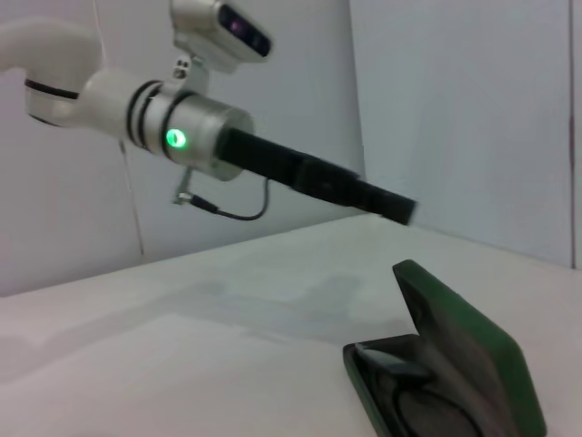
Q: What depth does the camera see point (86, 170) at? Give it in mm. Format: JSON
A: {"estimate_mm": 763}
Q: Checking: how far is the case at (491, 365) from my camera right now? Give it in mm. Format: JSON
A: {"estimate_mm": 305}
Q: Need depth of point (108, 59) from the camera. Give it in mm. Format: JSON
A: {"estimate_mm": 753}
